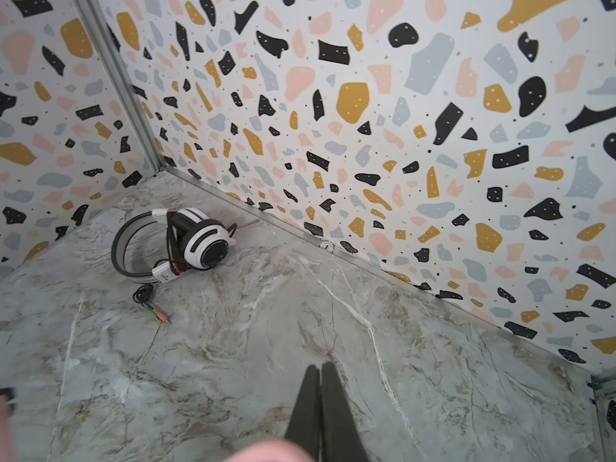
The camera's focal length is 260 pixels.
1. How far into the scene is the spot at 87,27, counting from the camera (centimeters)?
Around 56.5 centimeters.
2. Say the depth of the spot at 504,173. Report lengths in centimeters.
Around 36.7 centimeters.
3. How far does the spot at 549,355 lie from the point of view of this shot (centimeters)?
Around 50.3 centimeters.
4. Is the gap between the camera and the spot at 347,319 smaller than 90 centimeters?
Yes.
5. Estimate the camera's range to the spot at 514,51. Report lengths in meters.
Around 0.286 meters.
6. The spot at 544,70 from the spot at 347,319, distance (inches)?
Around 18.3 inches.
